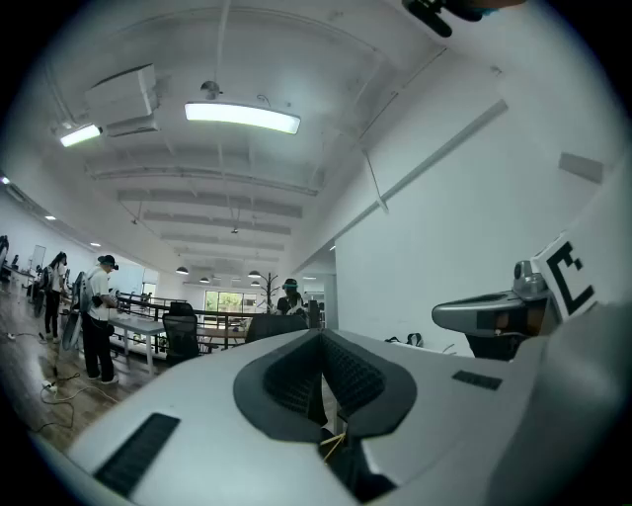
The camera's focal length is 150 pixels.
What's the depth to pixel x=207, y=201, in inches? That's 119.9 inches.
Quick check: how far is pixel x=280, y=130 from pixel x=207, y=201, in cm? Best guess: 294.3 centimetres.
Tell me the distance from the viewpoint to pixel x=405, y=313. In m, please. It's 1.004 metres away.
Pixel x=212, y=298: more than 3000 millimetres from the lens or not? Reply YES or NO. YES
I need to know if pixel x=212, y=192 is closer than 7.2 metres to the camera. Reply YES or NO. YES
